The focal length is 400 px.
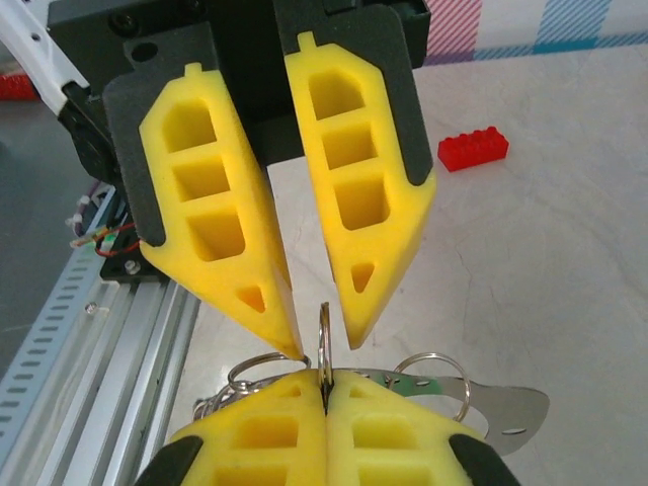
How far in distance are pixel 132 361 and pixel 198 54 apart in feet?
0.975

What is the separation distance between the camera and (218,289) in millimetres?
82

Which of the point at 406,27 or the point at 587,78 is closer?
the point at 406,27

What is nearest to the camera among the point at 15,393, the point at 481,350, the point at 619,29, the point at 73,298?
the point at 481,350

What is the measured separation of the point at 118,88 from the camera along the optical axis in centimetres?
8.7

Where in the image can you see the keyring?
(322, 335)

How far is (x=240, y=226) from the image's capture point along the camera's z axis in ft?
0.286

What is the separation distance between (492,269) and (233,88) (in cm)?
28.9

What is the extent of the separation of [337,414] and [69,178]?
542mm

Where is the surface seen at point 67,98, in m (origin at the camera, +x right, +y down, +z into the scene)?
(-0.194, -0.112, 0.303)

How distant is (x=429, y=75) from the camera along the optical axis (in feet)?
1.791

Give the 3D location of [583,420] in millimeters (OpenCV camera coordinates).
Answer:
(169, 113, 252)

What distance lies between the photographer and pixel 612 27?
1.875 feet

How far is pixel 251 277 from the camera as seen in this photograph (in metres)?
0.082

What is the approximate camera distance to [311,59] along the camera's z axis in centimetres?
8.5

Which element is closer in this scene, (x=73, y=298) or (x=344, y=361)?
(x=344, y=361)

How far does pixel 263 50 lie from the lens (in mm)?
104

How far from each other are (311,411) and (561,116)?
0.503 metres
